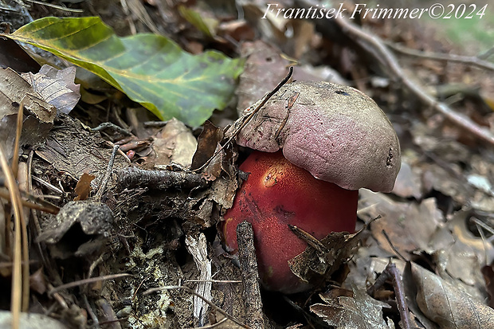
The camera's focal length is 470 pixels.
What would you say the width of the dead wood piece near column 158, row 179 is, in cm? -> Around 0.7 cm across.
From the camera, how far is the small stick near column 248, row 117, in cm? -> 18.6 cm, roughly.
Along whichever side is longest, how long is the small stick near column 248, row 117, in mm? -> Somewhere around 54 mm.
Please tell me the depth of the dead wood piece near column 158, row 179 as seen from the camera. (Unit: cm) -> 18.5 cm or so.
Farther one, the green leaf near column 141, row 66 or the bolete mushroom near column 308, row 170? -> That would be the green leaf.
